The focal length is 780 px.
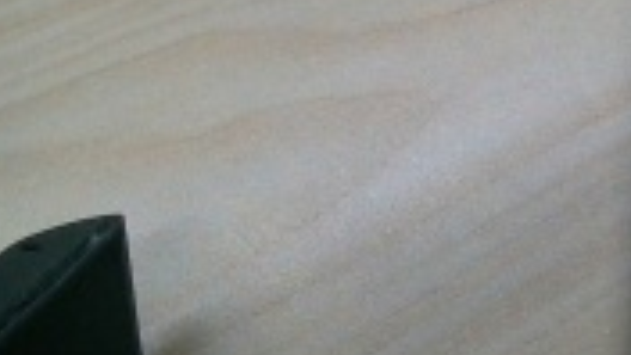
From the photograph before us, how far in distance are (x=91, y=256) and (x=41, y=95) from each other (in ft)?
0.172

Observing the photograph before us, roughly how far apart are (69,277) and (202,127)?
0.046 m

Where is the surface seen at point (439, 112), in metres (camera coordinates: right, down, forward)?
(0.019, -0.010, 0.116)

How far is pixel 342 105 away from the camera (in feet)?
0.389

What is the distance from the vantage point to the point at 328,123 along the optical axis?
0.117 metres

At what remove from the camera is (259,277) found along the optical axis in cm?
10.7

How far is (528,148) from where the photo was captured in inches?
4.38

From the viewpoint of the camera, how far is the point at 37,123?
0.404 feet

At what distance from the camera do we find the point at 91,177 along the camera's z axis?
0.385 ft

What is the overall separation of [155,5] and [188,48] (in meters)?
0.011

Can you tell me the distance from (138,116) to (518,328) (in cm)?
6.4

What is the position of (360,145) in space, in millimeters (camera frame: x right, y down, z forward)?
(7, -5, 115)

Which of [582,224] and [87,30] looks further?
[87,30]

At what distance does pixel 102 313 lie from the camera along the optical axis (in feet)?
0.270

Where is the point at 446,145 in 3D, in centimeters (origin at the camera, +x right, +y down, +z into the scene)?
(1.9, -0.5, 11.3)

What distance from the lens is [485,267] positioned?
103mm

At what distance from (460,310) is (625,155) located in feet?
0.112

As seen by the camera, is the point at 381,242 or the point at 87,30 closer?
the point at 381,242

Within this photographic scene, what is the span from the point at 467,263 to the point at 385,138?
0.91 inches

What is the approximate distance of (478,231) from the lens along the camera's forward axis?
0.106 meters
